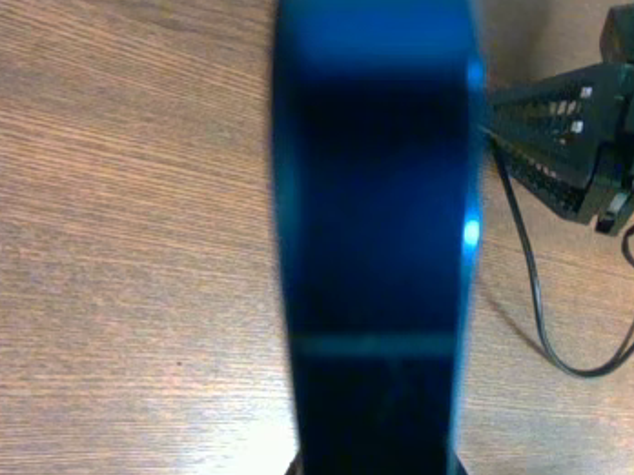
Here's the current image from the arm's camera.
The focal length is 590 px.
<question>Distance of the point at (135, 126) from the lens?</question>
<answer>27.6 cm.</answer>
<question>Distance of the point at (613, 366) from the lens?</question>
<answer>42.3 cm.</answer>
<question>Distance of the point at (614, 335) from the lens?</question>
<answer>42.4 cm.</answer>
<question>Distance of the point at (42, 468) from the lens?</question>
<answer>26.2 cm.</answer>
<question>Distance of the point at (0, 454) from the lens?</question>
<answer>25.5 cm.</answer>
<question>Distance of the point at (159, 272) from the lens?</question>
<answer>28.1 cm.</answer>
